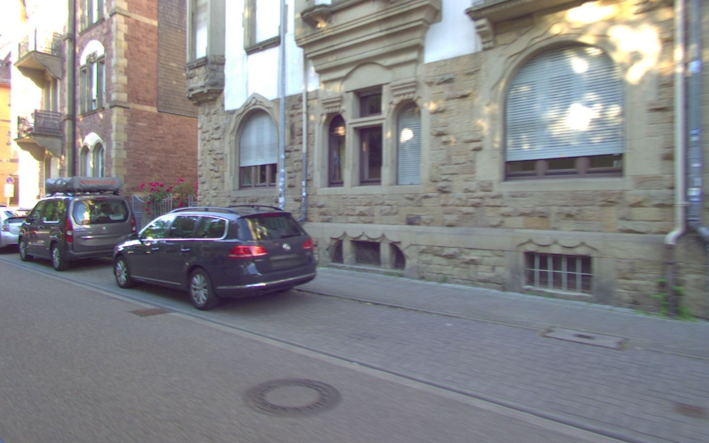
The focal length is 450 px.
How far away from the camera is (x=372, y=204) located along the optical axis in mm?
9361

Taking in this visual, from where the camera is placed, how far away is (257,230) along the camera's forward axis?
6.45m

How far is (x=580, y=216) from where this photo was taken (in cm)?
695

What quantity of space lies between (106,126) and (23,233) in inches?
262

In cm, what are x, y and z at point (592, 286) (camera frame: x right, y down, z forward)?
(358, 94, 703)

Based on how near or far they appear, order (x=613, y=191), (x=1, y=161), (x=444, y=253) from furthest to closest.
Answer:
(x=1, y=161), (x=444, y=253), (x=613, y=191)

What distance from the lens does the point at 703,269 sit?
237 inches

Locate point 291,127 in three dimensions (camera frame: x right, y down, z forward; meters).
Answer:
(-1.52, -2.22, 10.80)

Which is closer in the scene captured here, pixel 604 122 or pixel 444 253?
pixel 604 122

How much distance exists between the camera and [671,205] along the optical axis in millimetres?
6280

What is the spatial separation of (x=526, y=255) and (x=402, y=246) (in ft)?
7.65

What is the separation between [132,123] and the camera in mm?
17377

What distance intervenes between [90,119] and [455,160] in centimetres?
1674

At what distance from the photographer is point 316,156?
10382 mm

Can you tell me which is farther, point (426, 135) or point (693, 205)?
point (426, 135)

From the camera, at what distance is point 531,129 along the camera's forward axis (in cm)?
757

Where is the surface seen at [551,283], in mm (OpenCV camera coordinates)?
(3108, 953, 7379)

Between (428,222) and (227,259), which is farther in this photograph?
(428,222)

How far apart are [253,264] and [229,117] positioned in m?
7.26

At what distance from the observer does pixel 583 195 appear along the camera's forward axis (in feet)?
22.7

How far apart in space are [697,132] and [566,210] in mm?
1855

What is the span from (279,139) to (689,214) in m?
8.24

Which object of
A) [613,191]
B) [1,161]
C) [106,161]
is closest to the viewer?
[613,191]
